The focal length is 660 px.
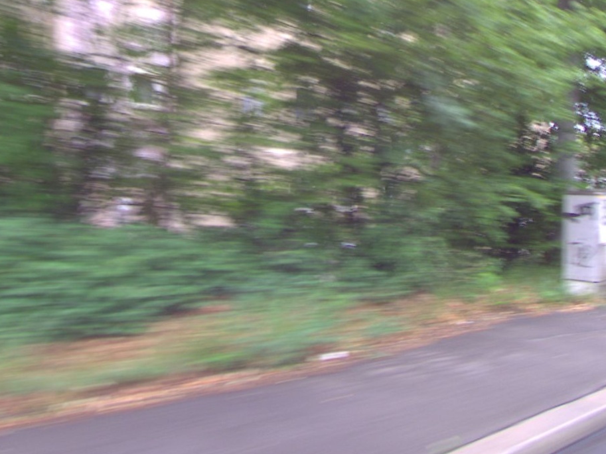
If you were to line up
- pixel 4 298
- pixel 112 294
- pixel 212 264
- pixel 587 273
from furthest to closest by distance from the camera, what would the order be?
pixel 587 273 → pixel 212 264 → pixel 112 294 → pixel 4 298

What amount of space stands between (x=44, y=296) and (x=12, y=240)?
26.2 inches

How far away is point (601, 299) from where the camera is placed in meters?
9.27

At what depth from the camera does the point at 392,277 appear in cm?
769

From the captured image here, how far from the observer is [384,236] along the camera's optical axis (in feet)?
25.2

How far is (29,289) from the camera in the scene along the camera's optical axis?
16.2 feet

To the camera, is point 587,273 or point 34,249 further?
point 587,273

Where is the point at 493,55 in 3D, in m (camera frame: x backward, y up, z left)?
(-8.38, 2.08, -2.38)

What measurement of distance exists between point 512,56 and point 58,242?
5650 mm

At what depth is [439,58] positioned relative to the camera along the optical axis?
8219mm

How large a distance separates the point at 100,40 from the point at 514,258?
711 centimetres

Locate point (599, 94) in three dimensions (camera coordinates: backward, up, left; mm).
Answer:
(-11827, 2247, -5167)

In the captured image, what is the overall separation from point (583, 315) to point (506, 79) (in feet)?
9.11

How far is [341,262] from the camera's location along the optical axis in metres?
7.56

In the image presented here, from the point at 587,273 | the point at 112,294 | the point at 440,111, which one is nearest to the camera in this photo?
the point at 112,294

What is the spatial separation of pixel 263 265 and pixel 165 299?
1116 mm

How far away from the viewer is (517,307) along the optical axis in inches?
322

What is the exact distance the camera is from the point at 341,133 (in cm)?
807

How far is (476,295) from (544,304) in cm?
93

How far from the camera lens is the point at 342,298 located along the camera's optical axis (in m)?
6.77

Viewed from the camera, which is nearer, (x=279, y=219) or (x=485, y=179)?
(x=279, y=219)

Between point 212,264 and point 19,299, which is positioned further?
point 212,264

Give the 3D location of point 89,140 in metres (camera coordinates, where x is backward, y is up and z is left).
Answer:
(-7.75, 1.00, 2.58)
